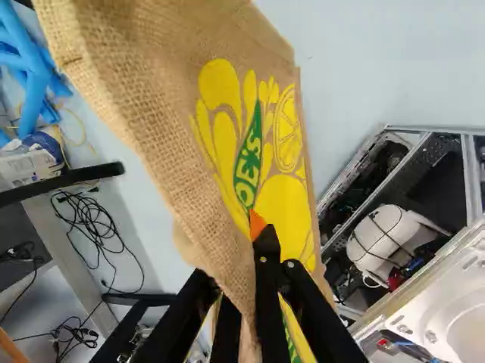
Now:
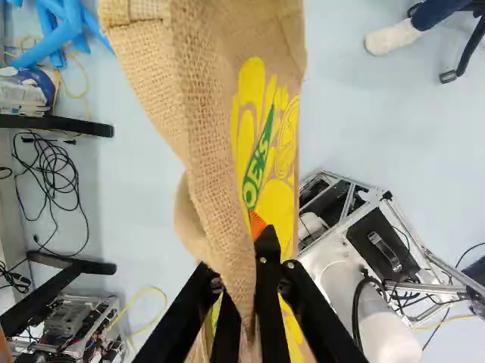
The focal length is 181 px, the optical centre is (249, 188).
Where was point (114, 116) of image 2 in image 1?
[117, 150]
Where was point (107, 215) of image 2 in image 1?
[150, 250]
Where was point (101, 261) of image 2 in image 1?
[162, 292]
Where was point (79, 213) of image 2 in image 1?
[128, 253]
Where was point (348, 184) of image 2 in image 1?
[455, 137]
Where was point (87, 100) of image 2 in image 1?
[89, 143]
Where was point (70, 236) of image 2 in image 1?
[128, 275]
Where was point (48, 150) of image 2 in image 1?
[80, 203]
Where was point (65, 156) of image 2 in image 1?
[95, 204]
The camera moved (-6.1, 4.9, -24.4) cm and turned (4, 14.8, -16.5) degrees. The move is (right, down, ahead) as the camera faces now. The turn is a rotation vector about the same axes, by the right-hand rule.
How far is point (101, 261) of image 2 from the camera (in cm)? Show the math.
Same point in image 1: (162, 292)
Lens distortion: small
Without the rotation = (162, 292) rotated by (-4, -14.8, 16.5) degrees = (51, 289)
Parallax in x = 51 − 101 = -50 px
Pixels from centre = 51 − 249 = -198 px
Depth = (focal length × move right − pixels from centre × move ahead) / parallax = (181 × (-6.1) − (-198) × (-24.4)) / (-50) = (-1104.1 − 4831.2) / (-50) = -5935.3 / (-50) = 118.7 cm
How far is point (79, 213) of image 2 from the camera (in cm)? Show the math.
Same point in image 1: (128, 253)
Lens distortion: small
Without the rotation = (128, 253) rotated by (-4, -14.8, 16.5) degrees = (18, 231)
Parallax in x = 18 − 79 = -61 px
Pixels from centre = 18 − 249 = -231 px
Depth = (focal length × move right − pixels from centre × move ahead) / parallax = (181 × (-6.1) − (-231) × (-24.4)) / (-61) = (-1104.1 − 5636.4) / (-61) = -6740.5 / (-61) = 110.5 cm
